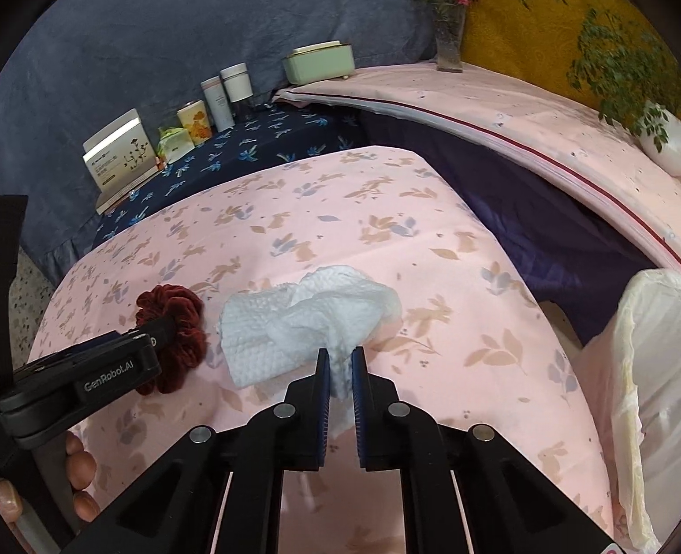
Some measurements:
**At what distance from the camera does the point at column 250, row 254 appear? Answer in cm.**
22.1

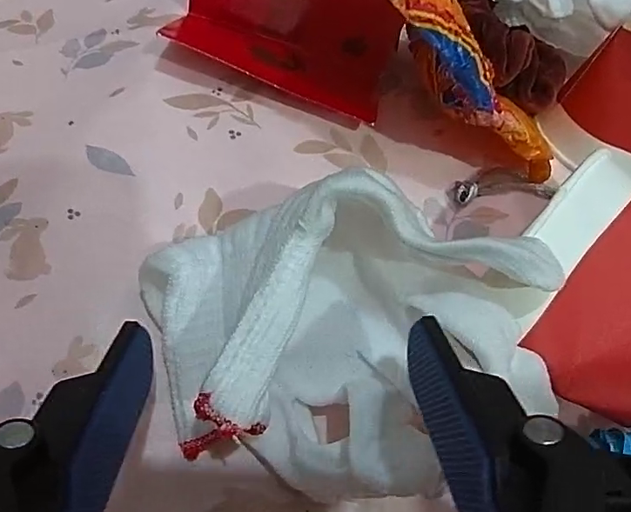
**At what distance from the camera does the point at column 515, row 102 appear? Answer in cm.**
19.7

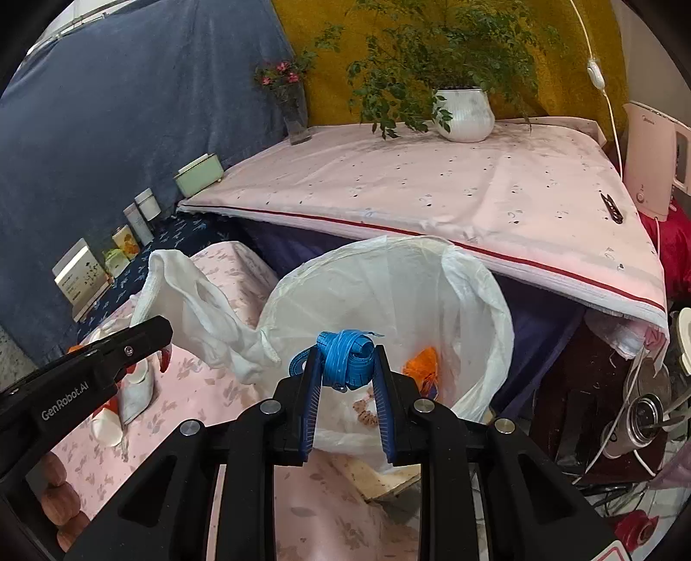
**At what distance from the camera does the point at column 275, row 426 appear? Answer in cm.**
7.1

